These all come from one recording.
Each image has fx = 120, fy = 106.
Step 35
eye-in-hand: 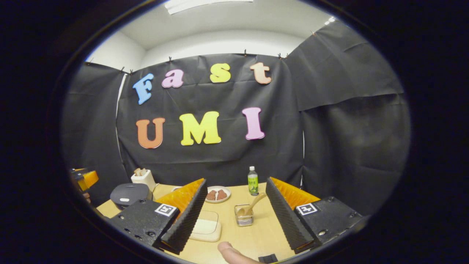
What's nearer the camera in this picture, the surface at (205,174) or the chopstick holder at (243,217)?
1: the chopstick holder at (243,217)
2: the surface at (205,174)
1
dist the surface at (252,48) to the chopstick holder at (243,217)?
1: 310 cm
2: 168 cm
2
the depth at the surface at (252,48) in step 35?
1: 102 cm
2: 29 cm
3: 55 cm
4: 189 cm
1
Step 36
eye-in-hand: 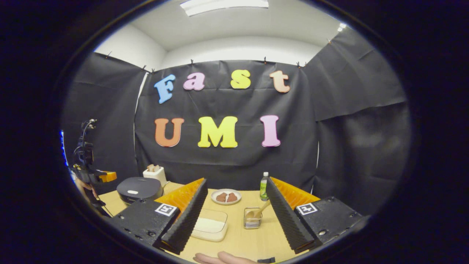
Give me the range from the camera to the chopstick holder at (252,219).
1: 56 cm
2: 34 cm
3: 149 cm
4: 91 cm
2
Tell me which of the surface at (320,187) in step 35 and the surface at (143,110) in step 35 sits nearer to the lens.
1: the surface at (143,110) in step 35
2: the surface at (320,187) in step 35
2
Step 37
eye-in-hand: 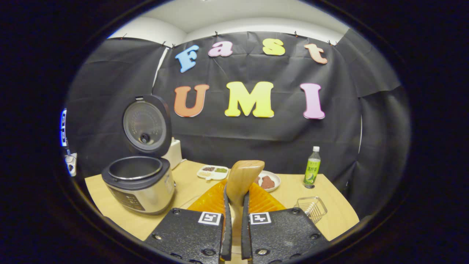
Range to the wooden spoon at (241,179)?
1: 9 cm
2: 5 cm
1
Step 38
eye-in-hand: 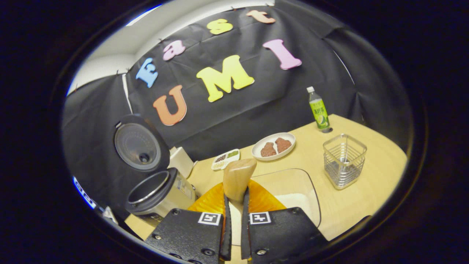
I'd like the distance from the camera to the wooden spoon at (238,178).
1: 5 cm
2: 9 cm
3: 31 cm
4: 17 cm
2
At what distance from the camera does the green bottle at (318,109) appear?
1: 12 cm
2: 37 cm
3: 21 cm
2
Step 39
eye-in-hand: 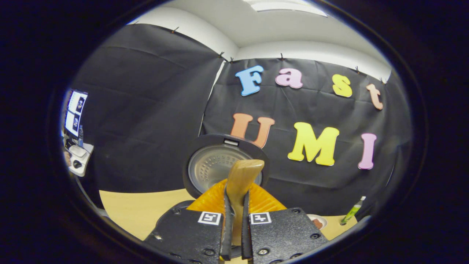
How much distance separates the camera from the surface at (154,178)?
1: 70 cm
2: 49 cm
1
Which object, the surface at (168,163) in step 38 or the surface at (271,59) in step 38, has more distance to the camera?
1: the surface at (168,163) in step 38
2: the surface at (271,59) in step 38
2
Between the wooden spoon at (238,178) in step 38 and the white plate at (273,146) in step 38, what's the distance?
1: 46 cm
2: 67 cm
1
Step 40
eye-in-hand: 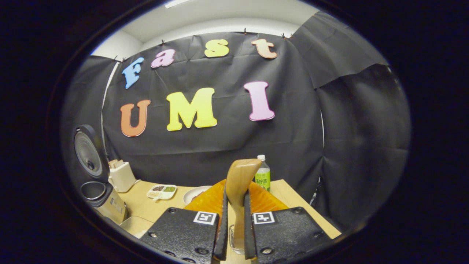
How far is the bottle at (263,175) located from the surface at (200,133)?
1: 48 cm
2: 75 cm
1
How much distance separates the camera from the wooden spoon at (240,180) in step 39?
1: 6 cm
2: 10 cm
2
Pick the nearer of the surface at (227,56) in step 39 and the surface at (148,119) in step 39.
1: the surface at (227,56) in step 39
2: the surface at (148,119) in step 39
2
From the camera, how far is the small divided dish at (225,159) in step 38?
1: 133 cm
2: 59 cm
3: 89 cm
2
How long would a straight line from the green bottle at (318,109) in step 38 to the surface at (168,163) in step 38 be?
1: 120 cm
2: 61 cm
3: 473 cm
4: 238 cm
2
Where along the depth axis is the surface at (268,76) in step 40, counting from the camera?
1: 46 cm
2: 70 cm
2
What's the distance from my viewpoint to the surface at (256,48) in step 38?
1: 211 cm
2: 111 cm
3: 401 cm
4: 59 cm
4
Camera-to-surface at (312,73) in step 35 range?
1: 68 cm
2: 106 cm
1
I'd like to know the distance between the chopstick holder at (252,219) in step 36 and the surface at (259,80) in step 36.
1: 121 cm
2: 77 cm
1
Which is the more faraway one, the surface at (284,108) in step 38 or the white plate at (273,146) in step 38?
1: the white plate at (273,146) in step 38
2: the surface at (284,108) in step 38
2
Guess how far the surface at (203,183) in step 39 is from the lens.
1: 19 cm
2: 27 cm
2
